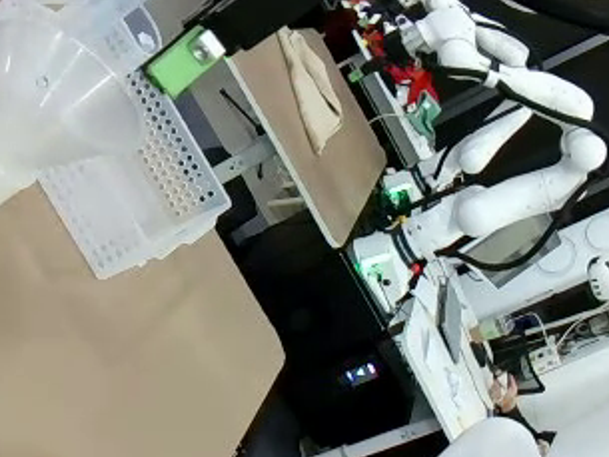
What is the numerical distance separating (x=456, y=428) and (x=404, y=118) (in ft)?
7.166

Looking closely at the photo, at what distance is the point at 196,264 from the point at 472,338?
205.8 centimetres

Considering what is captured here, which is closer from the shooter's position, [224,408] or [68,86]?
[68,86]

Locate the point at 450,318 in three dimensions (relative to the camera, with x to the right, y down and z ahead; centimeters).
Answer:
(49.1, 29.7, 238.0)

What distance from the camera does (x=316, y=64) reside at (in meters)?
2.383

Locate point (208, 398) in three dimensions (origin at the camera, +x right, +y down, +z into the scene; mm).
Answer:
(-99, 175, 727)

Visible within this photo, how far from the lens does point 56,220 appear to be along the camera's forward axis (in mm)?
644

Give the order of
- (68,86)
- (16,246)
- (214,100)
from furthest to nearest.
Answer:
(214,100) > (16,246) > (68,86)

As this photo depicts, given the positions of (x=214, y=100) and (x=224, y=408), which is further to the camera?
(x=214, y=100)

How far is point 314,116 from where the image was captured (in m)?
2.084

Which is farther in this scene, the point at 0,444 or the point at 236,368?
the point at 236,368

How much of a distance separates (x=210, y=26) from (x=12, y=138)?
4.79 inches

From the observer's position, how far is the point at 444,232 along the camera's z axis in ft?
6.128

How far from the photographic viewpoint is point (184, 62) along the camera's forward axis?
15.21 inches

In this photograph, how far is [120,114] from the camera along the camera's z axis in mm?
358

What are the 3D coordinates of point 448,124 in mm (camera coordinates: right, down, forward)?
(952, -696, 4711)

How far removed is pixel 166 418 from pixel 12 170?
0.362 m

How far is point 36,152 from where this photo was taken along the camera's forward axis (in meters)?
0.346

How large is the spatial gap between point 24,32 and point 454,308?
91.86 inches

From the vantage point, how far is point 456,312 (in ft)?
8.189

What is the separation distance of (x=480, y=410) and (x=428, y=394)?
0.464m

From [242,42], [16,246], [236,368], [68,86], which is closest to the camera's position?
[68,86]

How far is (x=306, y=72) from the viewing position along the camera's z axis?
7.363 feet
